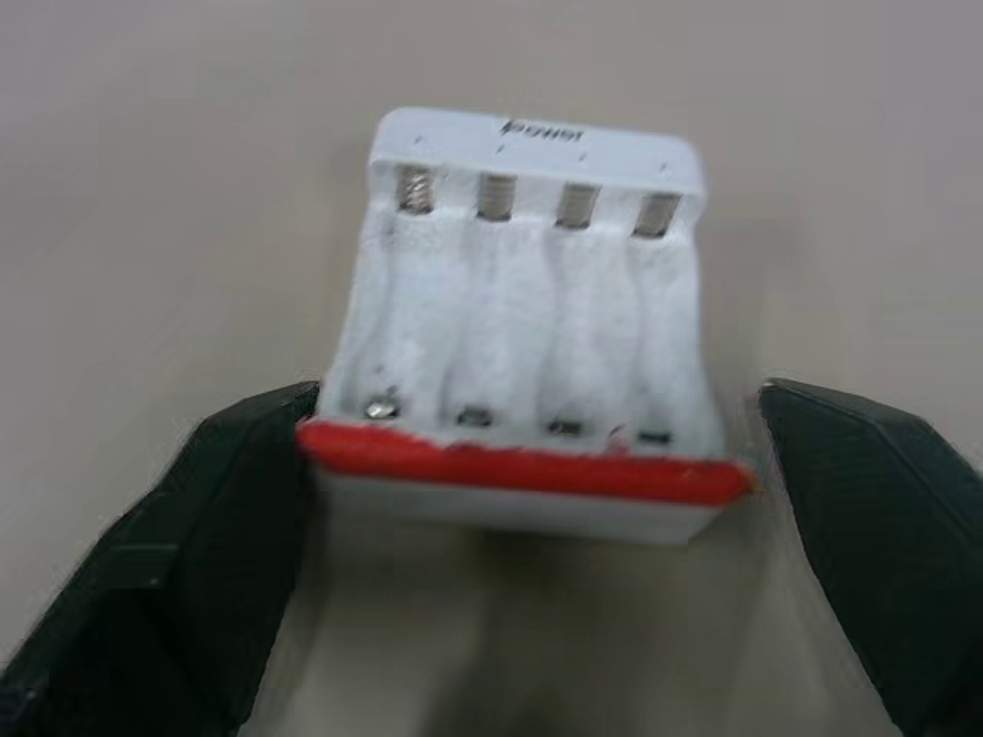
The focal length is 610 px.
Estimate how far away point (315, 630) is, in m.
0.086
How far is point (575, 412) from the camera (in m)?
0.084
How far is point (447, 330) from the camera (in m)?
0.091
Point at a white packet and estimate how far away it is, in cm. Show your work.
Location: (530, 307)
Edge pixels: (517, 530), (554, 121)
Size in pixels = √((554 - 517)² + (530 - 121)²) = 411 px
Real size ≈ 6.6 cm
Distance = focal length × real size / size in pixels = 610 × 6.6 / 411 = 9.8 cm
